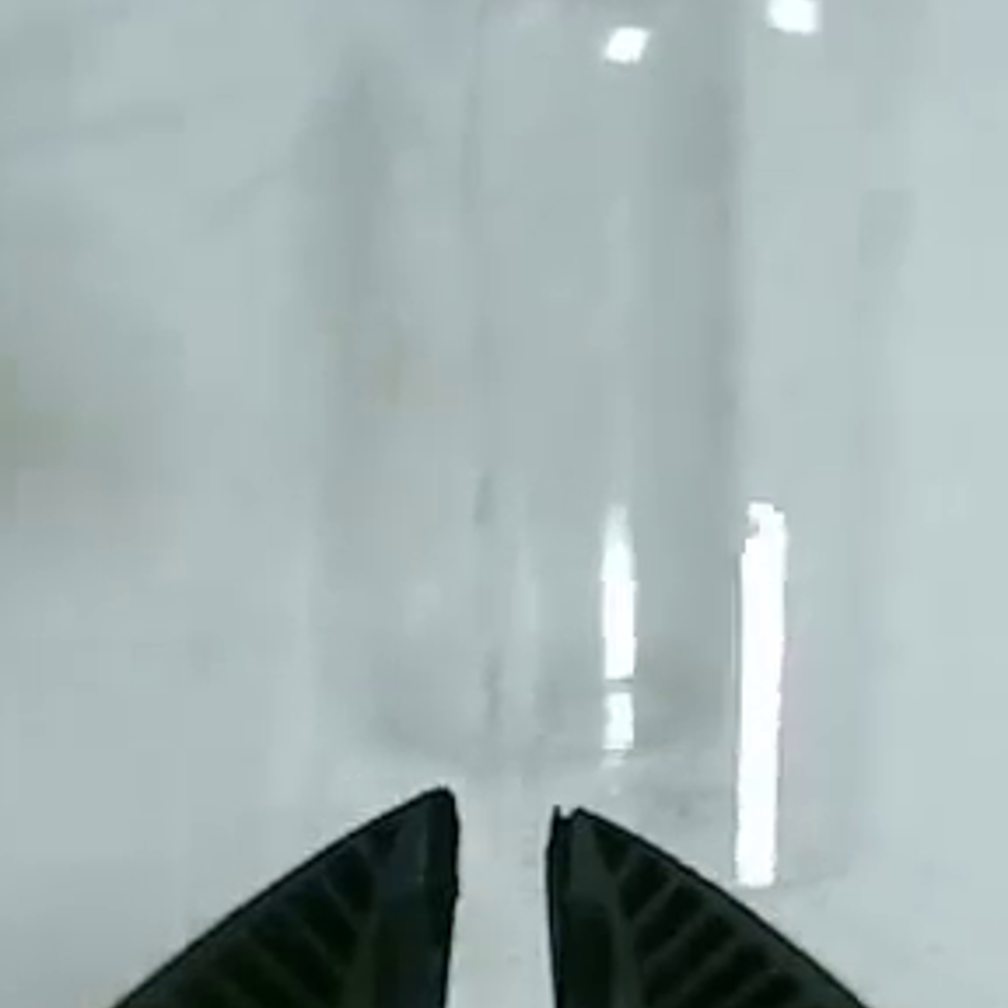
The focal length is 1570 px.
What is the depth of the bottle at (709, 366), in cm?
19.3
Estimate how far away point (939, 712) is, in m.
0.206
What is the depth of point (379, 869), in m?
0.125
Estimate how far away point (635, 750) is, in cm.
19.6
